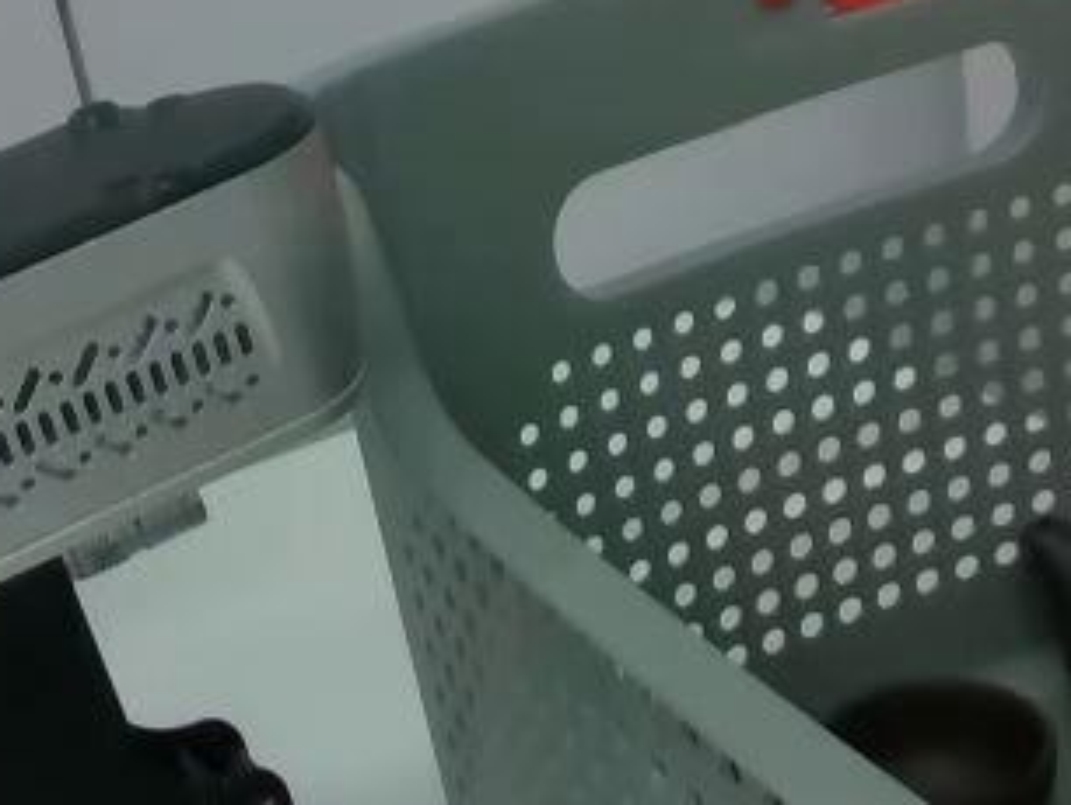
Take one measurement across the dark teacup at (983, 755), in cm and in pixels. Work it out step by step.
Physical size ≈ 4.4 cm
Opposite edges: (890, 686), (1047, 803)
Size in the image = √((1047 − 890)² + (803 − 686)²) = 196 px
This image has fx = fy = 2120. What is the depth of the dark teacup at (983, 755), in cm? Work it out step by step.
Distance from the camera = focal length × physical size ÷ size in the image = 2120 × 4.4 ÷ 196 = 47.6 cm
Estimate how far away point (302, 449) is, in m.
0.708
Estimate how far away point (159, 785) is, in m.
0.351
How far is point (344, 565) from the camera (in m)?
0.631
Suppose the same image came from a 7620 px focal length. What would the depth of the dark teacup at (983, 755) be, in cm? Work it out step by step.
Distance from the camera = focal length × physical size ÷ size in the image = 7620 × 4.4 ÷ 196 = 171.1 cm
